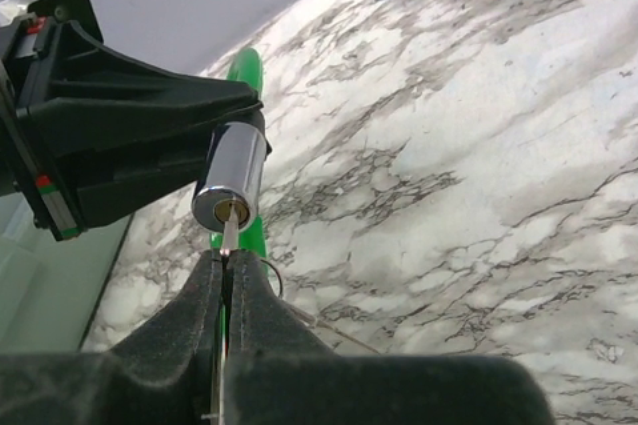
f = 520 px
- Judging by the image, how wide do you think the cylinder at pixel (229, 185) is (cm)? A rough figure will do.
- roughly 2 cm
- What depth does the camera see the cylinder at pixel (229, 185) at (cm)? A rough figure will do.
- I'd estimate 17 cm.
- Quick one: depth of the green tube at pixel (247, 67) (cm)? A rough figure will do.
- It's about 25 cm away.
